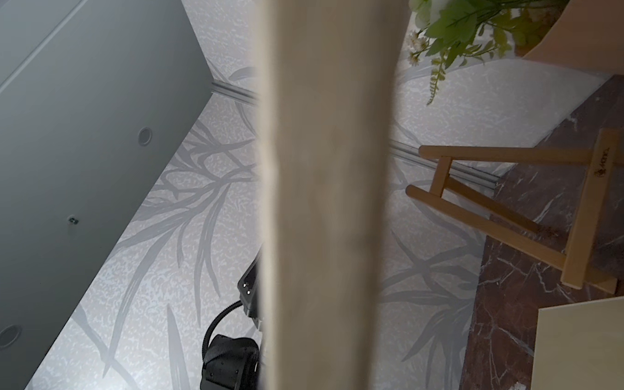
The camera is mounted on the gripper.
How far away does the surface at [448, 164] sit from the point where this was shot?
(1) 940 millimeters
(2) 269 millimeters
(3) 144 millimeters
(4) 503 millimeters
=> (4)
Find the distance between the surface at [237, 143] and the camera.
(1) 549 millimeters
(2) 984 millimeters
=> (2)
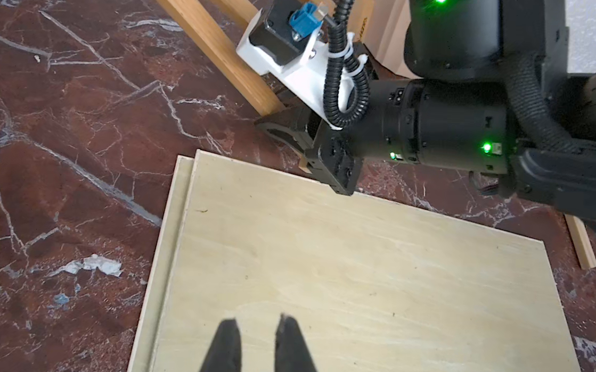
How far away does the surface at [252, 155] sit from the point where this was shot?
(1) 147 millimeters
(2) 399 millimeters
(3) 242 millimeters
=> (2)
Find the distance between the surface at [250, 270] and the camera.
(1) 345 millimeters
(2) 545 millimeters
(3) 219 millimeters
=> (1)
